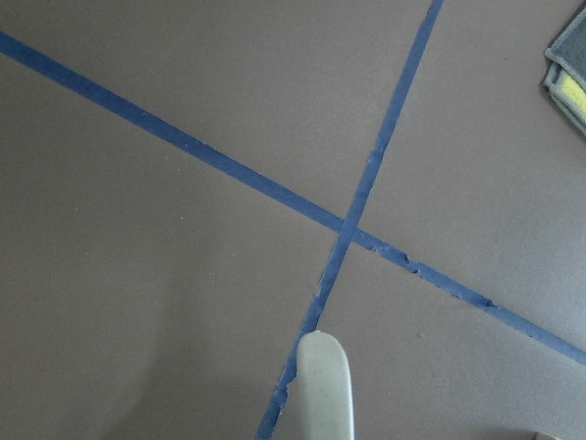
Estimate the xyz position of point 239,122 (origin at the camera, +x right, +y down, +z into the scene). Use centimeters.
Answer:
(-3.2, -5.9, 27.7)

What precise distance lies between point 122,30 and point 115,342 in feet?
0.560

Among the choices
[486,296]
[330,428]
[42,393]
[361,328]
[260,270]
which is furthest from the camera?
[486,296]

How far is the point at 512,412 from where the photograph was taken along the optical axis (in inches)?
13.21

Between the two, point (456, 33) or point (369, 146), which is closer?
point (369, 146)

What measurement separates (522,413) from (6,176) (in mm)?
374

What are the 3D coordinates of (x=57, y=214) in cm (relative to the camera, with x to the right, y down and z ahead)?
(-12.2, -0.3, 23.7)

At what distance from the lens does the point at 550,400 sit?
350 millimetres

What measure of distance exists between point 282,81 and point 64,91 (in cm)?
12.5

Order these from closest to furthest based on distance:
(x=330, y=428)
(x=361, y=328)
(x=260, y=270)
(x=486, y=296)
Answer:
1. (x=330, y=428)
2. (x=260, y=270)
3. (x=361, y=328)
4. (x=486, y=296)

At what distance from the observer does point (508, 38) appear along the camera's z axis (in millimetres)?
364

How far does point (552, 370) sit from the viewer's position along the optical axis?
0.353 metres

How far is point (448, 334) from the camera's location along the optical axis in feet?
1.049

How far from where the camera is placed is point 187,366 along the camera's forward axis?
0.254 m

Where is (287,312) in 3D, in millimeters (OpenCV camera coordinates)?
(-4, 57, 278)

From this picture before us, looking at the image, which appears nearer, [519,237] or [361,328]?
[361,328]

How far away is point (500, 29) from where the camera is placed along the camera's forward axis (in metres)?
0.361

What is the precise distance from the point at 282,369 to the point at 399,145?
16.8 cm

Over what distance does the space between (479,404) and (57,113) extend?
12.99 inches

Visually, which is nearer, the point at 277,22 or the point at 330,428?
the point at 330,428

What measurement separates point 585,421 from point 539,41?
1.024 ft

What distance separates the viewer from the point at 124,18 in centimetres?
25.7

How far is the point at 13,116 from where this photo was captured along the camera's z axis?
23.3cm
